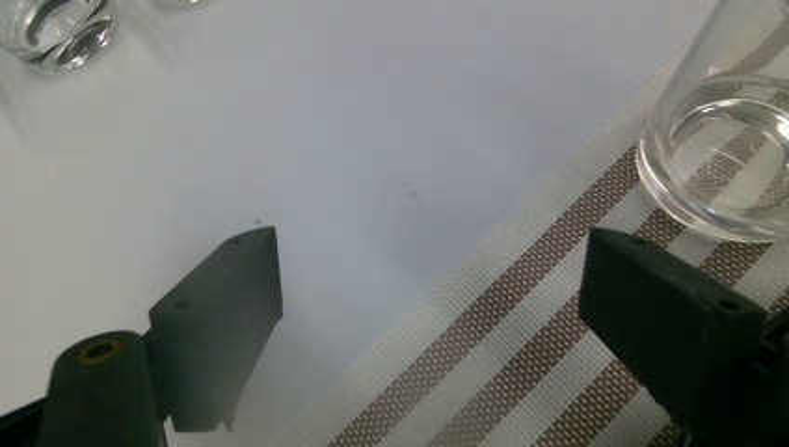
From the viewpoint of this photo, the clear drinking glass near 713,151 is 15.7 centimetres away.
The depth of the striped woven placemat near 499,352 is 14.5 centimetres.
